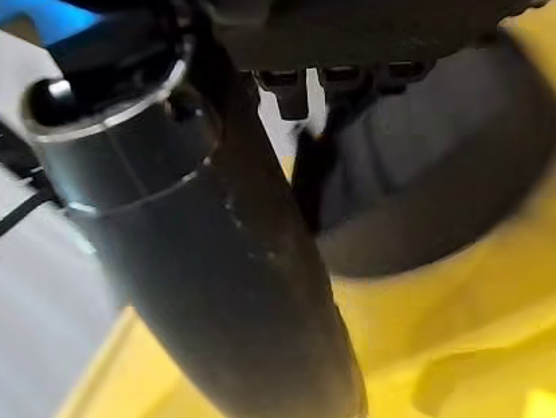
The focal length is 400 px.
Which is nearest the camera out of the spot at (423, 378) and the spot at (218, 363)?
the spot at (218, 363)
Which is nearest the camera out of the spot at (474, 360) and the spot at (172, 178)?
the spot at (172, 178)
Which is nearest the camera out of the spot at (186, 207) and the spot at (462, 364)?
the spot at (186, 207)
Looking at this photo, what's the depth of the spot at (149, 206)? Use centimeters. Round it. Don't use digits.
six centimetres
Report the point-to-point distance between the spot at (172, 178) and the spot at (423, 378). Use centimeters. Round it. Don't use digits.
thirteen centimetres
